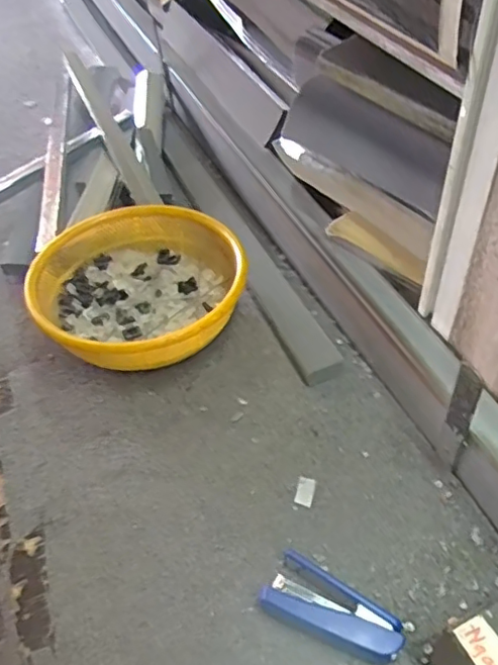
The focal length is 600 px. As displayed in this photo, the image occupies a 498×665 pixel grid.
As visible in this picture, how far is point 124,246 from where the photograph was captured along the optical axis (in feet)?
2.465

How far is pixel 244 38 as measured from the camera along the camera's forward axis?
3.038 ft

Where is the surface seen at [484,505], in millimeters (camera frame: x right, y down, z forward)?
(197, 145, 491)

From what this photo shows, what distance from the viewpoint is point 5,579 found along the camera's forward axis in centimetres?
50.6

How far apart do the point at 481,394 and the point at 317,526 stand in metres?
0.184

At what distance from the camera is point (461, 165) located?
1.524 feet

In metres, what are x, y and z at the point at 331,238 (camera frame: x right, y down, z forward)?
(0.092, -0.104, 0.668)

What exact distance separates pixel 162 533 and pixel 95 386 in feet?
0.587

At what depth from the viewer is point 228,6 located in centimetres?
97.5

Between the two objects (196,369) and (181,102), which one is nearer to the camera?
(196,369)

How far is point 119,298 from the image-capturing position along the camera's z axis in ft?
2.296

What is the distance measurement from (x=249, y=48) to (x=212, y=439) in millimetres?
624

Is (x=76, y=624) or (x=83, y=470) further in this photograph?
(x=83, y=470)

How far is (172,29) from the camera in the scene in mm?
1076

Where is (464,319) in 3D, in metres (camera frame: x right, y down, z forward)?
(0.193, -0.011, 0.533)

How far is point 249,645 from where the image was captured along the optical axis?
1.524ft

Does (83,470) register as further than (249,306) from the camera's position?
No

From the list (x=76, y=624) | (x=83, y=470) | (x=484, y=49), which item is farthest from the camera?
(x=83, y=470)

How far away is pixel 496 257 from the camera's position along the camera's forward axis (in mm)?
462

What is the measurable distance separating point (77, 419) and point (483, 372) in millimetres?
394

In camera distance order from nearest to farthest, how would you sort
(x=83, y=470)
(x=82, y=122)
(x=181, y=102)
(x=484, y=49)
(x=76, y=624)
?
(x=484, y=49) → (x=76, y=624) → (x=83, y=470) → (x=82, y=122) → (x=181, y=102)

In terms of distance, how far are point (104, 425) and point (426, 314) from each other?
1.113ft

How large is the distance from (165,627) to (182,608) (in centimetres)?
1.9
